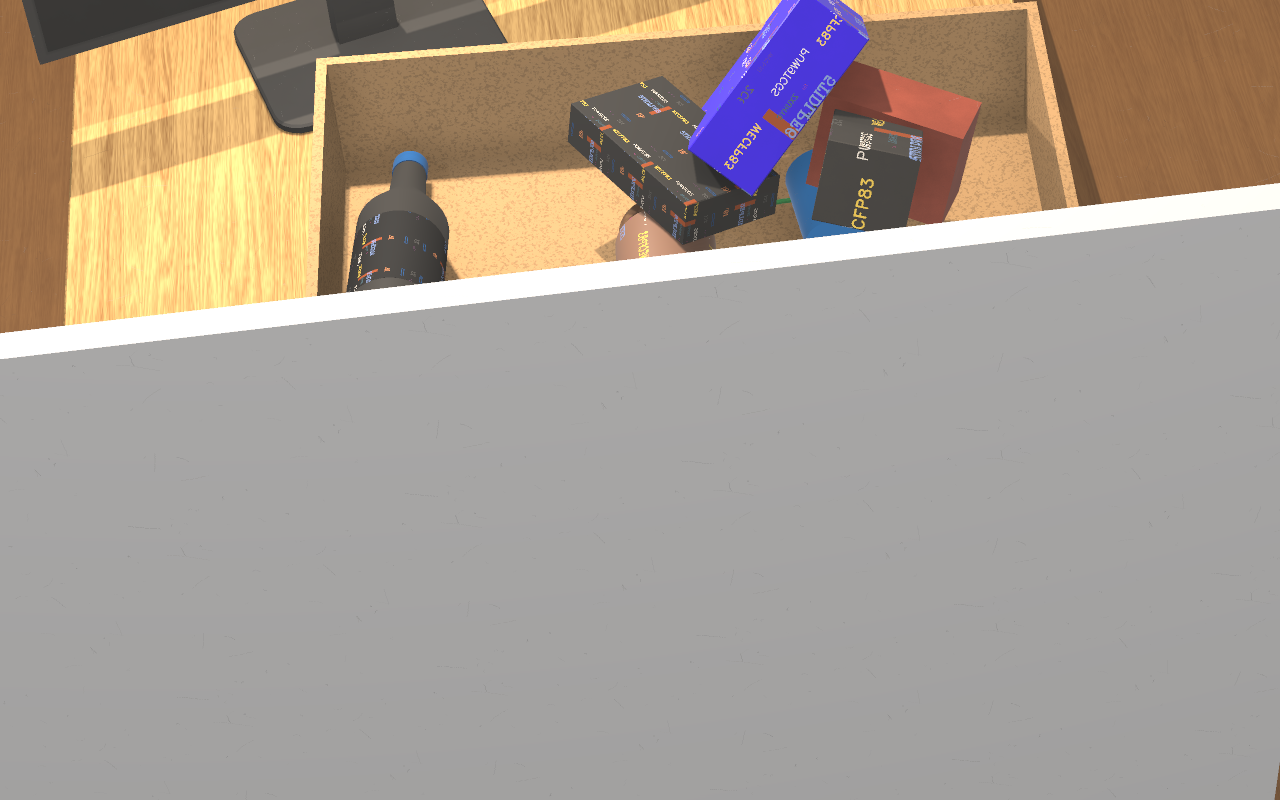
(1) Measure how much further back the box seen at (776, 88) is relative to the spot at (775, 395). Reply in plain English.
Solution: It's 0.62 m farther away.
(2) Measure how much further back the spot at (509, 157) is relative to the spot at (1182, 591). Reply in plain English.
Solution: It's 0.72 m farther away.
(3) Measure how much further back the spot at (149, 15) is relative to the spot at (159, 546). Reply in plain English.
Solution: It's 0.84 m farther away.
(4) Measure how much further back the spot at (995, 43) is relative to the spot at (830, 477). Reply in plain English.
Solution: It's 0.77 m farther away.
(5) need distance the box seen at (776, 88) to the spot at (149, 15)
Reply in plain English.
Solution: It's about 0.59 m.
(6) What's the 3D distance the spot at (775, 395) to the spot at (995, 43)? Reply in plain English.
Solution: roughly 0.90 m
